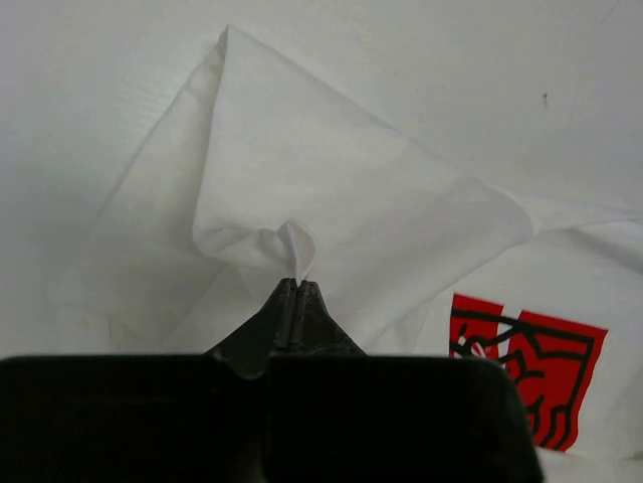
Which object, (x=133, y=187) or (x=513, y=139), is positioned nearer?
(x=133, y=187)

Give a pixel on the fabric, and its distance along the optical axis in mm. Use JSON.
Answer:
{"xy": [301, 192], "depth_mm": 258}

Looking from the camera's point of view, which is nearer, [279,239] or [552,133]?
[279,239]

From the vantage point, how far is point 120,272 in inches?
9.26

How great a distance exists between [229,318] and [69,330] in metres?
0.09

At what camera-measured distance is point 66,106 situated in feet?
0.71

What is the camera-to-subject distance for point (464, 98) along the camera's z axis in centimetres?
27.9

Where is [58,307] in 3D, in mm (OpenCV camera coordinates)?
(-150, 36, 230)

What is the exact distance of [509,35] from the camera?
28.1 centimetres

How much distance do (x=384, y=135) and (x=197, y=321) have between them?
0.17 metres

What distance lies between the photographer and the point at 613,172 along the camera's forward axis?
32.6cm

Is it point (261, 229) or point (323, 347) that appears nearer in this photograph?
point (323, 347)

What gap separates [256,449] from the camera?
6.2cm

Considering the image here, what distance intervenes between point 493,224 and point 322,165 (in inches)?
5.47

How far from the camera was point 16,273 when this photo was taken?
222 mm

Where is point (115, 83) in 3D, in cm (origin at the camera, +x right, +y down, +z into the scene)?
(-11.2, -9.1, 22.0)

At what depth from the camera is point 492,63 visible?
0.922 feet

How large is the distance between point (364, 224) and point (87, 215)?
172 millimetres
